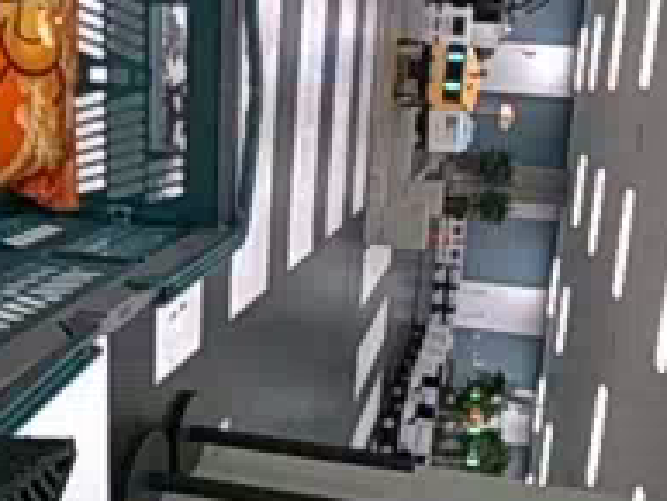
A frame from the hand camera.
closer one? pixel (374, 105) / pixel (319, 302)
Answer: pixel (319, 302)
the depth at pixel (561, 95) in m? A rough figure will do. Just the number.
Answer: 12.6
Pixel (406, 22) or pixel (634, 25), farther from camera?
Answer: pixel (634, 25)
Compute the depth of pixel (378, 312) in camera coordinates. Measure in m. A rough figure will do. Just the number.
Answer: 8.2
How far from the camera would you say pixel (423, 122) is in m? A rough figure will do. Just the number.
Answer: 8.9
